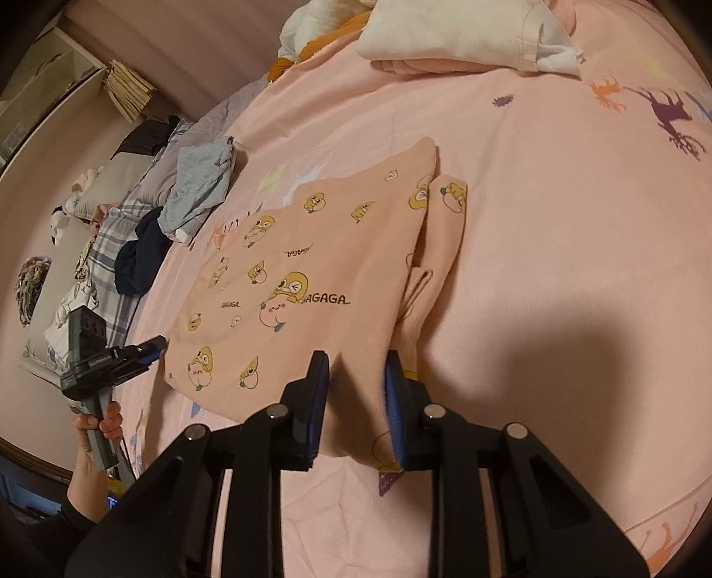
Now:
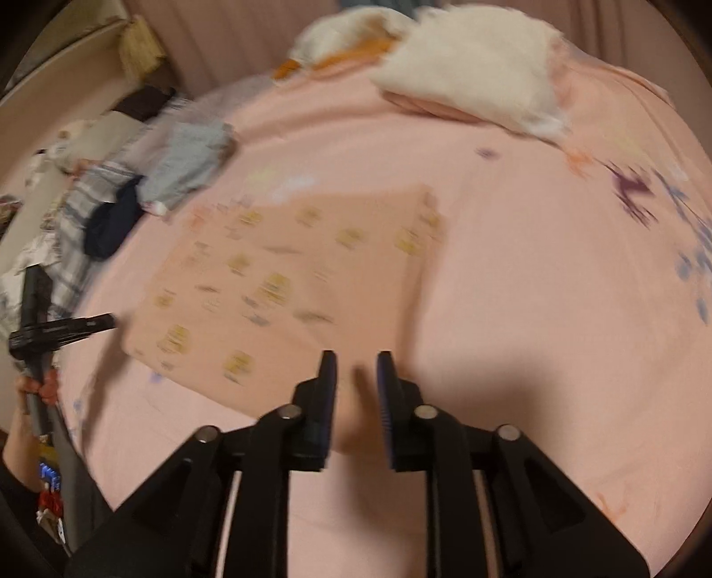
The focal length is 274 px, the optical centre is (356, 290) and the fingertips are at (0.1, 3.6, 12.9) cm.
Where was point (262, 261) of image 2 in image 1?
[277, 264]
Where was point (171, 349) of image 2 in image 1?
[200, 371]
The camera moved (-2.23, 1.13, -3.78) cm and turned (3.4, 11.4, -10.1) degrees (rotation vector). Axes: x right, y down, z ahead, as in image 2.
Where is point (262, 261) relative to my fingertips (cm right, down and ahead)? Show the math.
Match in image 1: (277, 264)
Lens distortion: small
Corrected for the turn = (277, 264) rotated by (-3.4, -11.4, 10.1) degrees = (219, 259)
Parallax in x = 219 − 262 = -43 px
Pixels from centre = 219 − 356 = -137 px
Depth = (focal length × move right − pixels from centre × move ahead) / parallax = (274 × (-2.23) − (-137) × (-3.78)) / (-43) = (-611.02 − 517.86) / (-43) = -1128.88 / (-43) = 26.3 cm
Right of the camera ≈ -9.5 cm
Down from the camera ≈ -3.0 cm
Offset = (right, down, depth) − fingertips = (-9.5, -3.0, 26.3) − (0.1, 3.6, 12.9) = (-9.6, -6.6, 13.4) cm
Between the fingers? no
